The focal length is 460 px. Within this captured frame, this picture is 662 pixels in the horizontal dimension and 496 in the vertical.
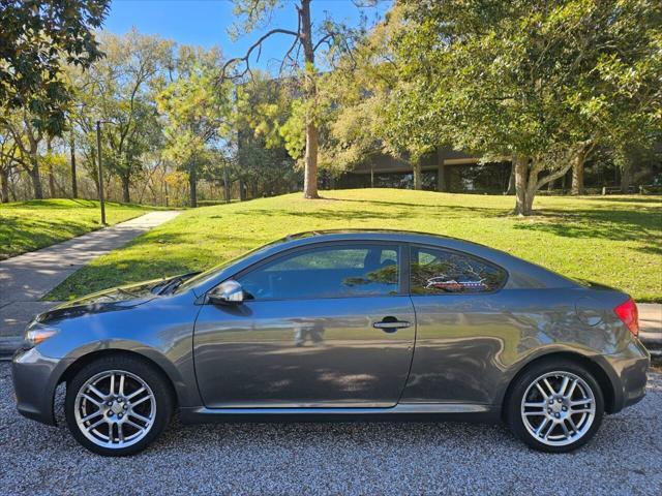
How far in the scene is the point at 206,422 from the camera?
3076mm

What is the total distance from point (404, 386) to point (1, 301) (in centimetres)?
685

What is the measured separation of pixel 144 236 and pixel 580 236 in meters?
12.5

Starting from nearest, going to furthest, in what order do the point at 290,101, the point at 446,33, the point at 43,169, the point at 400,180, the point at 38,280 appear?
1. the point at 38,280
2. the point at 446,33
3. the point at 290,101
4. the point at 43,169
5. the point at 400,180

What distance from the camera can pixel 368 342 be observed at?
3.00m

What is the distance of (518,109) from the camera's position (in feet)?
32.0

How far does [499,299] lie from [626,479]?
1.31 m

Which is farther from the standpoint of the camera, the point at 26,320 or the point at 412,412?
the point at 26,320

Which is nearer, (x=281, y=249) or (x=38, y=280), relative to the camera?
(x=281, y=249)

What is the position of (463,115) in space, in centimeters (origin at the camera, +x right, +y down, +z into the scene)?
(297, -297, 1017)

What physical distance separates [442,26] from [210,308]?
37.4ft

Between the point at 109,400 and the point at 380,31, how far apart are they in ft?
76.7

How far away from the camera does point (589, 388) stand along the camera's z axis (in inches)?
123

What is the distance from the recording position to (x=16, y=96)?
7.36m

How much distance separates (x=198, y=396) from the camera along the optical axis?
9.92 ft

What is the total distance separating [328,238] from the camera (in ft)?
11.0

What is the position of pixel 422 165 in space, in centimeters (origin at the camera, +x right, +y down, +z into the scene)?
(866, -778, 4303)

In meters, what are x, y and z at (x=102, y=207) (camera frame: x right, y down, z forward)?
(-9.54, -1.71, 19.03)

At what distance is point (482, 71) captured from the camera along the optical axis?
32.8ft

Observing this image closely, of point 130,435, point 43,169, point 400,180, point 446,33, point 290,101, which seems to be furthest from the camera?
point 400,180

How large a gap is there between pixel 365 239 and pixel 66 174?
52468 mm

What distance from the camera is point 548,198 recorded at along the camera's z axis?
23984 mm

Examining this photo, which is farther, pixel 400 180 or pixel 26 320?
pixel 400 180
